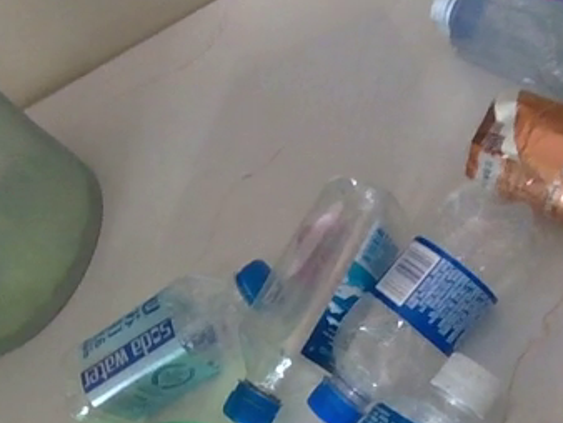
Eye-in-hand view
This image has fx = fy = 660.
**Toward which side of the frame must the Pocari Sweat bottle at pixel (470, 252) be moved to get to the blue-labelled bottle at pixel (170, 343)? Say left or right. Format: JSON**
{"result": "left"}

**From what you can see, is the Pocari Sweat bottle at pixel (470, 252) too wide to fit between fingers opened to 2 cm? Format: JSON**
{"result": true}

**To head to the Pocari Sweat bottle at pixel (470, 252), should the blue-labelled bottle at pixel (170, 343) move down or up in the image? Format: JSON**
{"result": "up"}

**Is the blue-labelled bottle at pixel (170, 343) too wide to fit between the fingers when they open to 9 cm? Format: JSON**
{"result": false}

